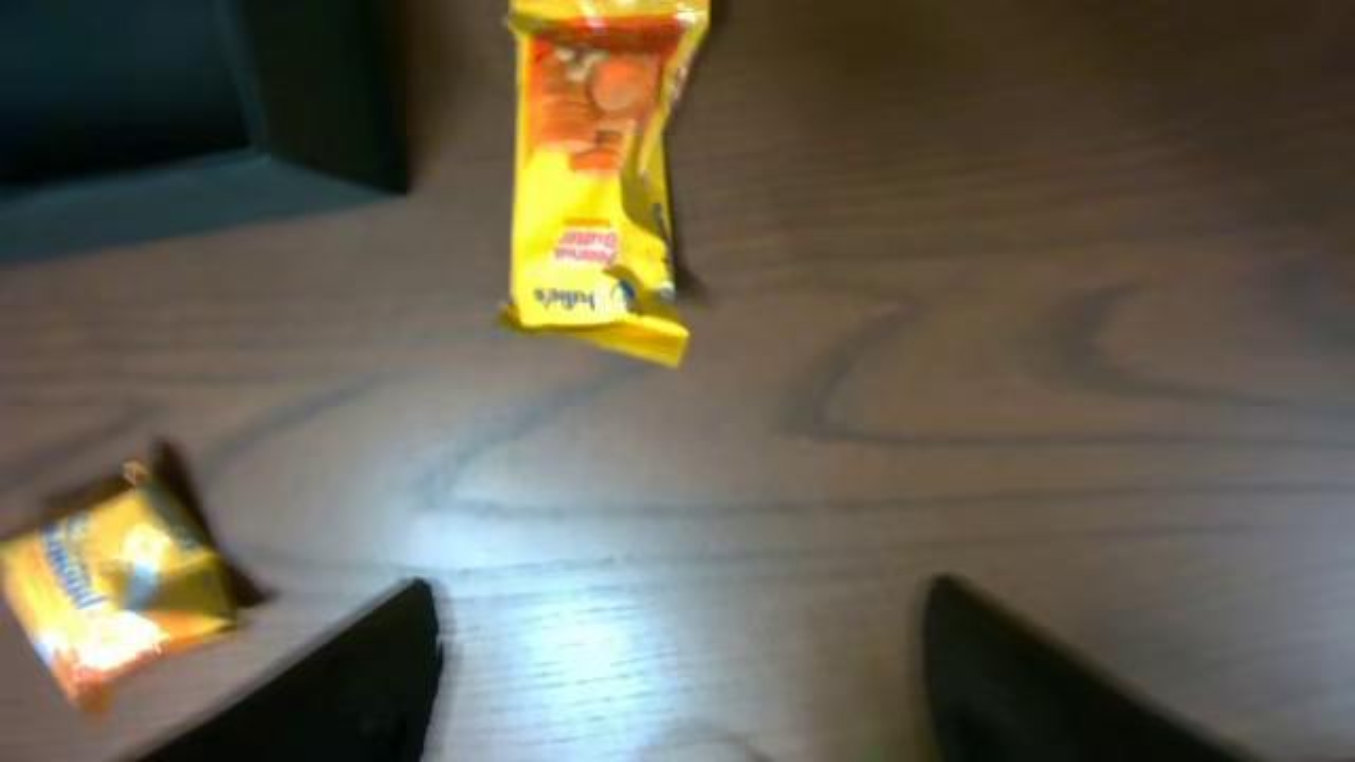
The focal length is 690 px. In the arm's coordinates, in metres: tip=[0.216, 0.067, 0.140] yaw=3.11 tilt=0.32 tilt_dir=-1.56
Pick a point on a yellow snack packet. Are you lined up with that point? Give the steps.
Yellow snack packet: at (115, 574)
Going straight down, the gripper lands at: (678, 428)
Offset right in the picture ≈ -0.194 m
Offset up in the picture ≈ -0.049 m
Picture right, in the arm's axes = (cos(yaw), sin(yaw)) = (cos(3.11), sin(3.11)) = (-1.000, 0.032)
Picture up, in the arm's axes = (-sin(yaw), cos(yaw)) = (-0.032, -1.000)
Move = offset right * picture right + offset up * picture up = -0.194 * (-1.000, 0.032) + (-0.049) * (-0.032, -1.000) = (0.196, 0.043) m
Target = tip + move = (0.216, 0.067) + (0.196, 0.043) = (0.412, 0.110) m
Distance to move = sqrt(0.196^2 + 0.043^2) = 0.201 m
Lined up (within 0.02 m)? 0.201 >= 0.02, so no
